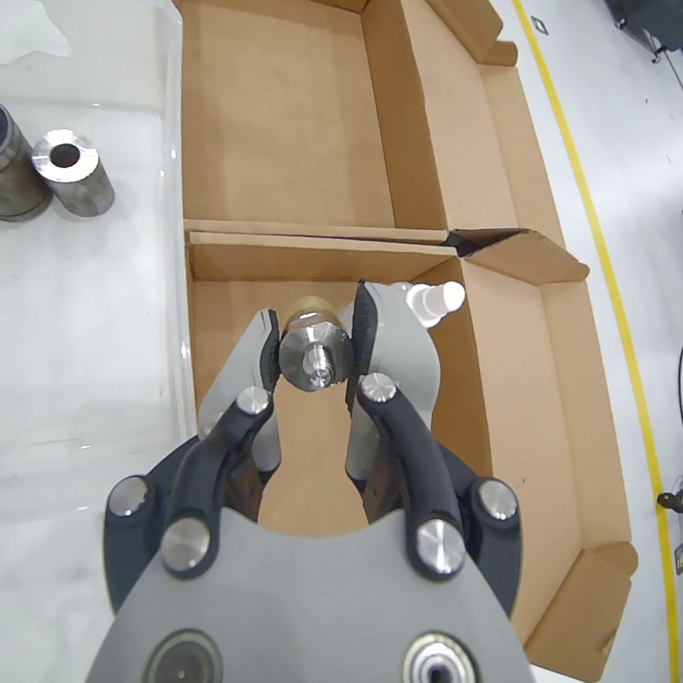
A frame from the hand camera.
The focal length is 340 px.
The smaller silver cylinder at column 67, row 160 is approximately 3.8 centimeters in width.
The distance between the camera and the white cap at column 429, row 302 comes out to 18.9 centimeters.
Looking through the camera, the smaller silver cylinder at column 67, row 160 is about 22.1 centimeters away.
